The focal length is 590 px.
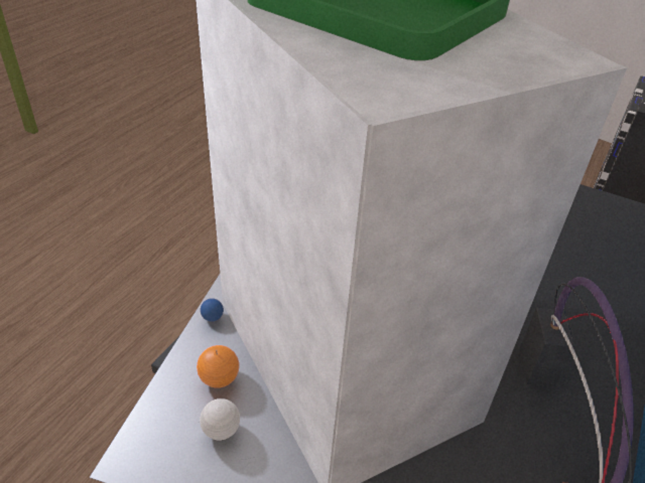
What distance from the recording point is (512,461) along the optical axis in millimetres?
998

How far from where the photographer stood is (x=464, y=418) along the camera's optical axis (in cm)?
99.7

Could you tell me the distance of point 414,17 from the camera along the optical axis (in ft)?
2.281

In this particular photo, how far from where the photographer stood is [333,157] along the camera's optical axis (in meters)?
0.578

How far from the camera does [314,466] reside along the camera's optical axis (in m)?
0.943

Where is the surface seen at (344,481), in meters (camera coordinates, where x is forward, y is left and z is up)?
(0.920, -0.034, -0.375)

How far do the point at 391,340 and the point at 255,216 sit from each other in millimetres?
276

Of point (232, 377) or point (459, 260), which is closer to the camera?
point (459, 260)

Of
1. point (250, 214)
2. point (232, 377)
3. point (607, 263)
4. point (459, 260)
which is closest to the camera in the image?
point (459, 260)

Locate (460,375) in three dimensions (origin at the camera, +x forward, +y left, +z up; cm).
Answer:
(88.7, -20.7, -20.2)

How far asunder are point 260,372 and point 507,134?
0.690m

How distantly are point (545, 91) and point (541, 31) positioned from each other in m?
0.151

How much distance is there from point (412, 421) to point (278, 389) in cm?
24.2

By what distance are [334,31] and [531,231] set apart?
0.340 metres

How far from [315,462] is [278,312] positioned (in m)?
0.252

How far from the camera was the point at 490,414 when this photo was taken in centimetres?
106.7

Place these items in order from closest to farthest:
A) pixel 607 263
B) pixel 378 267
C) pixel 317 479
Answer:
pixel 378 267 → pixel 317 479 → pixel 607 263

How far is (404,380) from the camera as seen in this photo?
811 millimetres

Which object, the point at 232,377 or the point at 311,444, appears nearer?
the point at 311,444

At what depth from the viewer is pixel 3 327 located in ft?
7.544

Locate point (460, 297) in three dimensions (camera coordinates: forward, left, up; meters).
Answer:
(0.745, -0.174, -0.071)

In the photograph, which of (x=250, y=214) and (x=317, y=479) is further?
(x=317, y=479)

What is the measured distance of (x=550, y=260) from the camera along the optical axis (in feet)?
4.587
